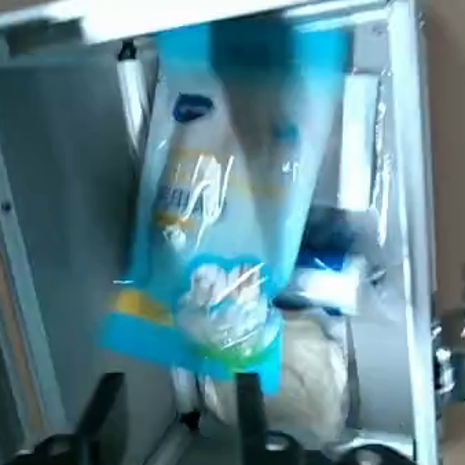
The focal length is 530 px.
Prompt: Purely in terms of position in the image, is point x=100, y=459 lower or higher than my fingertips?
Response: Lower.

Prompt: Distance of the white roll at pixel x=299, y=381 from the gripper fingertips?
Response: Around 0.149 meters.

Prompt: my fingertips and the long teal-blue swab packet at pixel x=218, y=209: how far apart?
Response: Around 0.127 meters.

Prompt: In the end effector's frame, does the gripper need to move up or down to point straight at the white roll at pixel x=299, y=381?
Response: Down.

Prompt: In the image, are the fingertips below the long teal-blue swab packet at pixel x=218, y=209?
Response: Yes.

